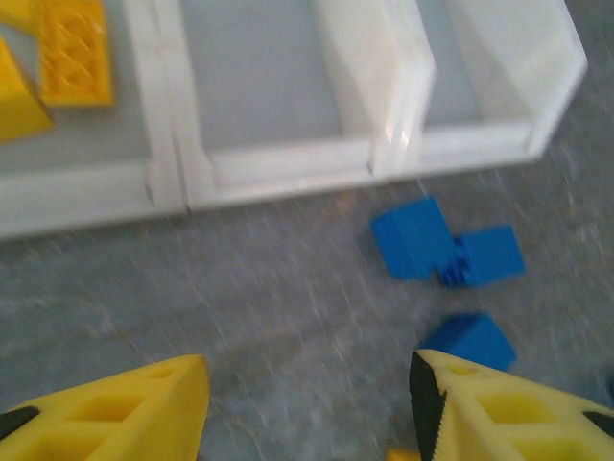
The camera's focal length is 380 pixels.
<question>Estimate the camera's range to the tray at column 288, row 163.</question>
<answer>about 19.9 centimetres</answer>
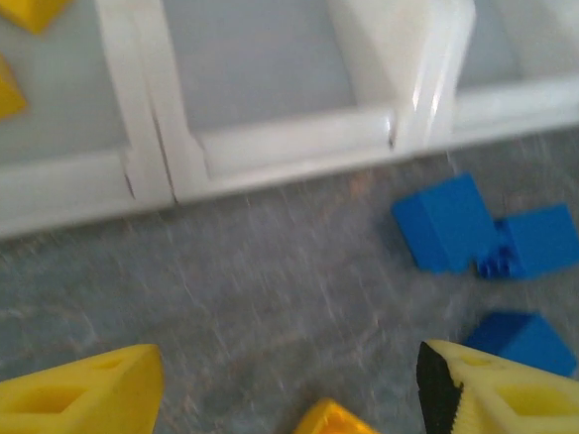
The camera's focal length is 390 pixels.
<question>Estimate the camera's range to pixel column 269, row 197.</question>
<answer>about 20.7 centimetres</answer>
